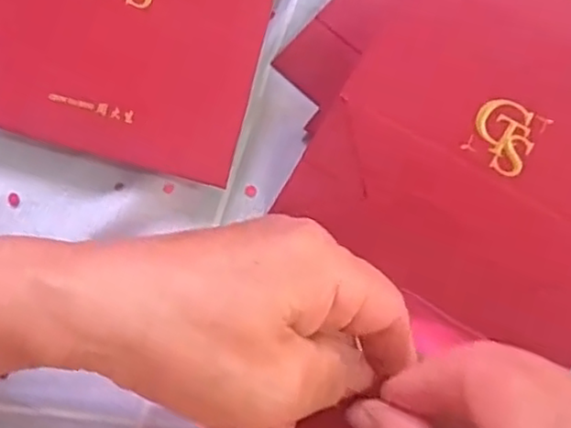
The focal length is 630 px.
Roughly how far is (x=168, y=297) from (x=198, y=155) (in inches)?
4.49

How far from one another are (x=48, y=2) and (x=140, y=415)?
19.0 centimetres

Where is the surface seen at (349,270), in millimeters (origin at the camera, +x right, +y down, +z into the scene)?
(19, 16, 219)

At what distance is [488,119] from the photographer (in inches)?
11.75

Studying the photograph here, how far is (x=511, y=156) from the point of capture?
0.300m

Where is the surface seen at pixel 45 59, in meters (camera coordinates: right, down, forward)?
(-0.113, -0.072, 0.278)

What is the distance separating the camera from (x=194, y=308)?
19.1 cm

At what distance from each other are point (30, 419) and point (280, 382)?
14.2 centimetres

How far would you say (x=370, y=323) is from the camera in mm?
232

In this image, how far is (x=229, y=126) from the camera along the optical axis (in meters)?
0.296

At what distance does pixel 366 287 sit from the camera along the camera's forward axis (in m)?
0.224

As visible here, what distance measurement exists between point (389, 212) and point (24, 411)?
181mm

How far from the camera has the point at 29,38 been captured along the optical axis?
0.275 meters

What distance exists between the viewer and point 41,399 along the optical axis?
28.4cm

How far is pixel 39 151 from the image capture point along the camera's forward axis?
30.2cm

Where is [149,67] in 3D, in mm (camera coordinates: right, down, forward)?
(-64, -68, 285)
